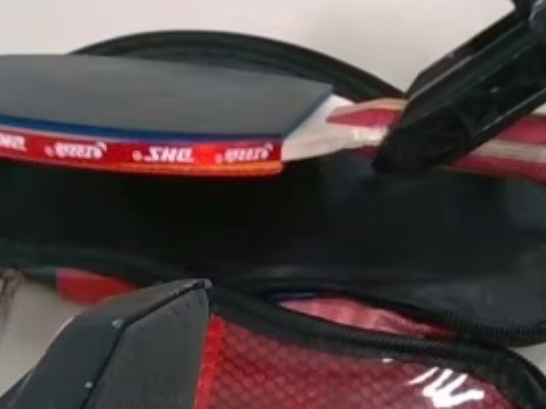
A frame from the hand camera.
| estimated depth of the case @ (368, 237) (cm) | 29.4 |
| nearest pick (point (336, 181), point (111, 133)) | point (111, 133) |
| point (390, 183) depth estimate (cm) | 31.6 |
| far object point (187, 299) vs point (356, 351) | point (356, 351) |
